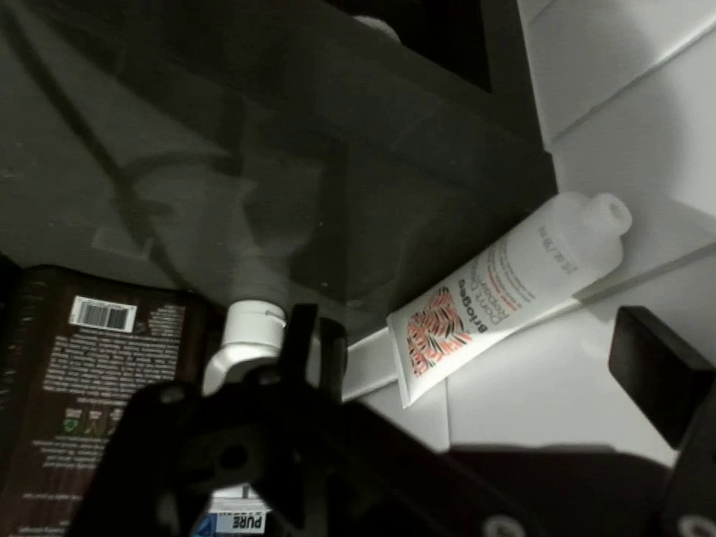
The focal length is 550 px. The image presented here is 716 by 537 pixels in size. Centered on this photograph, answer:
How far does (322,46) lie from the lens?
0.172m

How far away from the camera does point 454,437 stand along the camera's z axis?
0.225 m

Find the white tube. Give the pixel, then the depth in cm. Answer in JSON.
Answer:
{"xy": [504, 294], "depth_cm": 18.7}

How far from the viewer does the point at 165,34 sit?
0.140 meters

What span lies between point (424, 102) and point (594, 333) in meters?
0.097

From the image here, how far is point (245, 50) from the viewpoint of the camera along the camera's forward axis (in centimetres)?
15.3

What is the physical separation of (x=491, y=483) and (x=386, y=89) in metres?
0.133

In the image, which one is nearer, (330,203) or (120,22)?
(120,22)

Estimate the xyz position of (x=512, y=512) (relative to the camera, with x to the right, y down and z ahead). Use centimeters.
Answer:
(2.0, 3.2, 7.1)

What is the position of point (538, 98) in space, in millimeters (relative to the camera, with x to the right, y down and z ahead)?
(79, -75, 239)

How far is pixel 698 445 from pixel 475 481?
0.040 metres

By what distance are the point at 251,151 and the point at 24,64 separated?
0.061 meters

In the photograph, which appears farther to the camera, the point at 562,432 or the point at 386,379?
the point at 386,379

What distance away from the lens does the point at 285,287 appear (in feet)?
0.817

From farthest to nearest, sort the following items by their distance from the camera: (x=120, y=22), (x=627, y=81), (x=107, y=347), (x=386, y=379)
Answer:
1. (x=386, y=379)
2. (x=107, y=347)
3. (x=627, y=81)
4. (x=120, y=22)

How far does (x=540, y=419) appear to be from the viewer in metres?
0.191

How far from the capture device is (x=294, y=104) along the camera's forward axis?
0.508 feet

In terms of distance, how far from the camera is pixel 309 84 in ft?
0.528
